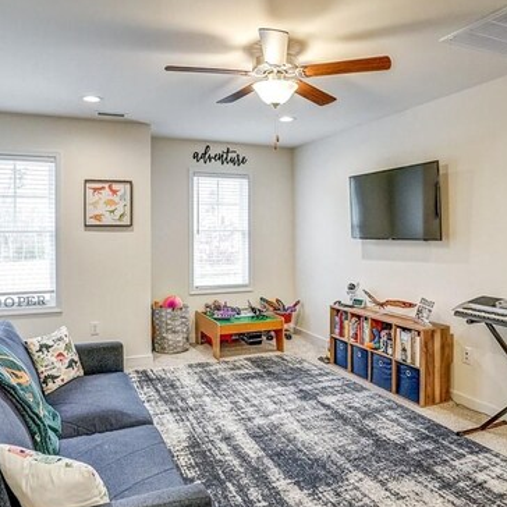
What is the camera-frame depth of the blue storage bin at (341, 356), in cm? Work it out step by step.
Opposite edges: (341, 340), (341, 367)
Actual span parallel to the image plane ≈ 28.3 cm
Span in the image = 367 − 340 = 27 px
Focal length ≈ 440 px
Distance = focal length × actual span / span in the image = 440 × 28.3 / 27 = 461.2 cm
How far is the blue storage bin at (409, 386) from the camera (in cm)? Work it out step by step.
Opposite edges: (408, 365), (408, 400)
Actual span parallel to the image plane ≈ 28.5 cm
Span in the image = 400 − 365 = 35 px
Distance = focal length × actual span / span in the image = 440 × 28.5 / 35 = 358.3 cm
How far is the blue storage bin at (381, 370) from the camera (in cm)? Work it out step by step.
Opposite edges: (382, 356), (381, 388)
Actual span parallel to the image plane ≈ 28.8 cm
Span in the image = √((382 − 381)² + (388 − 356)²) = 32 px
Distance = focal length × actual span / span in the image = 440 × 28.8 / 32 = 396.0 cm
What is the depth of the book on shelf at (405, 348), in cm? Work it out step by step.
Opposite edges: (408, 330), (406, 363)
Actual span parallel to the image plane ≈ 27.8 cm
Span in the image = √((408 − 406)² + (363 − 330)²) = 33 px
Distance = focal length × actual span / span in the image = 440 × 27.8 / 33 = 370.7 cm
